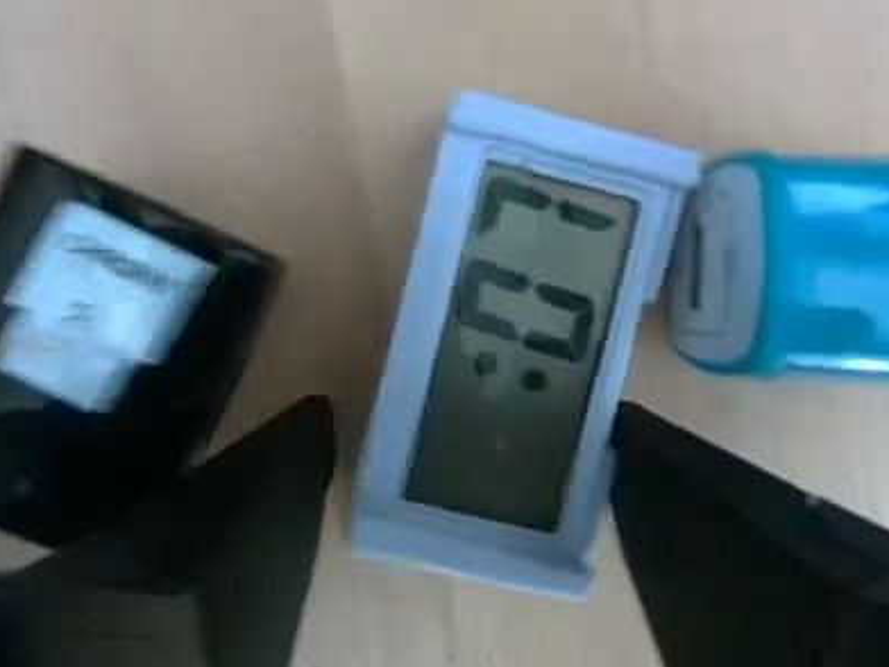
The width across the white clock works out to 2.9 centimeters.
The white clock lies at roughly 8.8 centimeters from the camera.
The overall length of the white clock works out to 5.5 centimeters.
